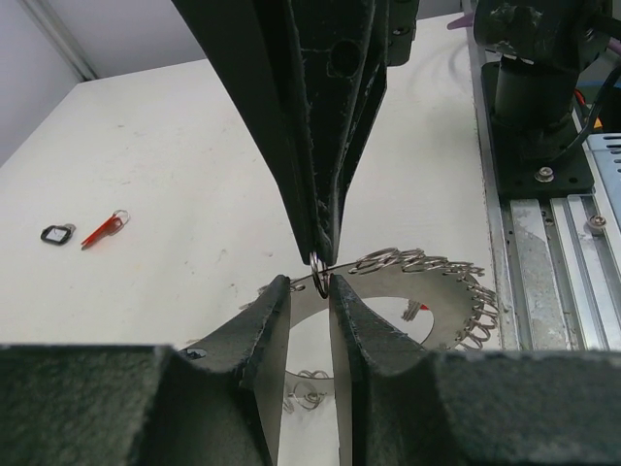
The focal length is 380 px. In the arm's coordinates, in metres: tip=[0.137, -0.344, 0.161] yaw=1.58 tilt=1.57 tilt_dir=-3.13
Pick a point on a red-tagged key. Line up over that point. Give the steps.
Red-tagged key: at (111, 227)
Going straight down, the gripper lands at: (311, 282)
Gap right in the image ~ -0.273 m
Gap up in the image ~ 0.199 m
Image right, in the arm's axes = (cos(yaw), sin(yaw)) = (cos(1.58), sin(1.58)) = (-0.009, 1.000)
Image up, in the arm's axes = (-sin(yaw), cos(yaw)) = (-1.000, -0.009)
Move = gap right * image right + gap up * image up = -0.273 * (-0.009, 1.000) + 0.199 * (-1.000, -0.009) = (-0.197, -0.275) m
Target = tip + move = (0.137, -0.344) + (-0.197, -0.275) = (-0.060, -0.619) m
Length of the move = sqrt((-0.197)**2 + (-0.275)**2) = 0.338 m
Lined up before the move (within 0.02 m)? 0.338 >= 0.02, so no
